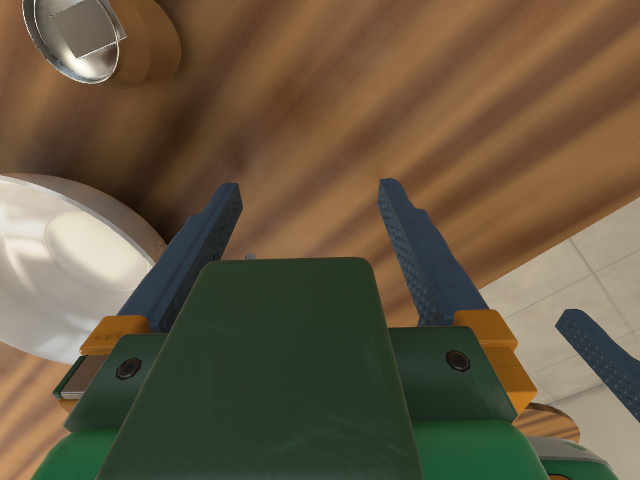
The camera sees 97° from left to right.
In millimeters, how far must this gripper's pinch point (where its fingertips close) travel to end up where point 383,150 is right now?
55

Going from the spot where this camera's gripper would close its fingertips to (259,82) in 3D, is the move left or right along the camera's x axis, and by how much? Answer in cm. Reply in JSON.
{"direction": "left", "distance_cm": 2.8}

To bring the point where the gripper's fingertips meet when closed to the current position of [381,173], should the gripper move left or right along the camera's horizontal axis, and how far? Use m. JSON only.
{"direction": "right", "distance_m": 0.047}

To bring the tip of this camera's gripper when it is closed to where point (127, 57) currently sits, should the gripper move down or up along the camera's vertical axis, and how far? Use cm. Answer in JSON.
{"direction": "up", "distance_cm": 4.5}

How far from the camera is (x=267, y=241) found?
21.5 cm

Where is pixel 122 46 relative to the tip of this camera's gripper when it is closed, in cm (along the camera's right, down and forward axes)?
(-6.9, -4.7, -5.9)

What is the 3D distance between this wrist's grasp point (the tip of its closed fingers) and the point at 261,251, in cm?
7.6

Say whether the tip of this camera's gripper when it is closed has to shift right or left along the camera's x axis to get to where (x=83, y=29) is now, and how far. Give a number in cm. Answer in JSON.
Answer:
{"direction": "left", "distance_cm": 8.2}

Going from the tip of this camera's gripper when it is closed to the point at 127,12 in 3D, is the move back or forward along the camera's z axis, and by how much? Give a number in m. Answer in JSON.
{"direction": "back", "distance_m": 0.058}

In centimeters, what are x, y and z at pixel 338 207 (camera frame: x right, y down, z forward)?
(1.3, -2.3, 19.9)

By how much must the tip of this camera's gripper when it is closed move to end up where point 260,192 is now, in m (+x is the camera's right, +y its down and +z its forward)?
(-0.035, -0.005, 0.028)

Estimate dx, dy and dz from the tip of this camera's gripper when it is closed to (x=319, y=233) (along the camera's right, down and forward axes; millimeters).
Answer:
(6, 23, 44)

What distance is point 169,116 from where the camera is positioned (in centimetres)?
17.0

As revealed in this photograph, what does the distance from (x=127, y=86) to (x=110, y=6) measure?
3.0 cm

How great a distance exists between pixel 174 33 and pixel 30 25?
5.3 cm

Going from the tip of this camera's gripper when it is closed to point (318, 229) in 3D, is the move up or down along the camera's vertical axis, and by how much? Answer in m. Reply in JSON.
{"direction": "down", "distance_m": 0.020}

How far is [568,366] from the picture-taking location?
1486 millimetres

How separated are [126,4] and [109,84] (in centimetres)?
3.1

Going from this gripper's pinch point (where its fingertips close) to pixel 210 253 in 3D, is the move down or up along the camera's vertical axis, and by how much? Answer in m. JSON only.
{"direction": "down", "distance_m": 0.033}

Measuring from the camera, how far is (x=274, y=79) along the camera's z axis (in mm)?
158
